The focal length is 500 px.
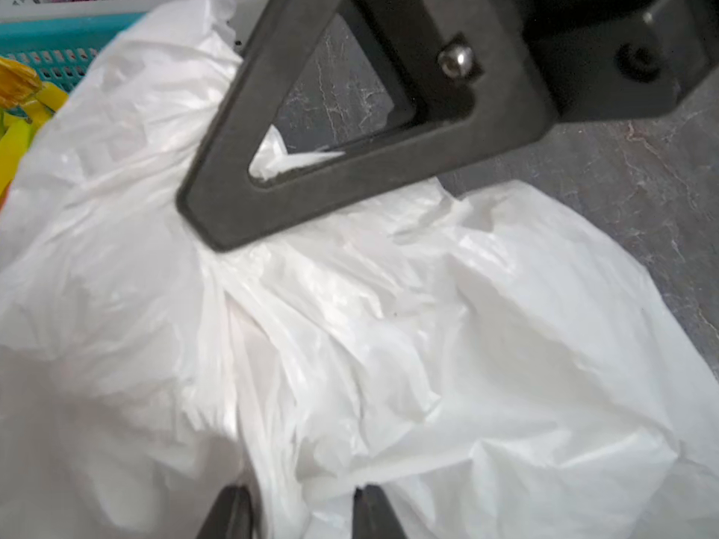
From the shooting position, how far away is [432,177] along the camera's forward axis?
0.11 metres

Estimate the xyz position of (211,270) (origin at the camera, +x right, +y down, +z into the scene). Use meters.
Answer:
(-0.029, 0.000, 0.094)

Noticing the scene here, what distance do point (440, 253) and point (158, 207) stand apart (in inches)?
2.31

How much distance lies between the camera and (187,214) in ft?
0.30

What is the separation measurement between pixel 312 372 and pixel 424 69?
65 mm

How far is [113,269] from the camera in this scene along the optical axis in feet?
0.29

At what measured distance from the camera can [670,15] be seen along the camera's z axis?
86 mm

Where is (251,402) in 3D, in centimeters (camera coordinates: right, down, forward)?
(-2.0, 2.2, 9.1)

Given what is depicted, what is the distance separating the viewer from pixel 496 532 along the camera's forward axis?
0.369 feet

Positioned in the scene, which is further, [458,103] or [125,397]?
[458,103]

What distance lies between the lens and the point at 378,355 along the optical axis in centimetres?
10.3

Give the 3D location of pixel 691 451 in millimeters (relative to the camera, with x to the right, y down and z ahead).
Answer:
(73, 38, 126)

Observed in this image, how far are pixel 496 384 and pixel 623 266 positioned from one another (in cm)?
4.5

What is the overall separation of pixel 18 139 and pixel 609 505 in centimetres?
39.8

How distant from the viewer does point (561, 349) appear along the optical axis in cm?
11.0

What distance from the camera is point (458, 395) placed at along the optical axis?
4.22 inches

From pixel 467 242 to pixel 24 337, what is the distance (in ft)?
0.30

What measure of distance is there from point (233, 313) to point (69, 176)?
0.04 metres

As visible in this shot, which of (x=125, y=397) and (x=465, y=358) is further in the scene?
(x=465, y=358)

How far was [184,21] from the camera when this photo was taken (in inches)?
4.10
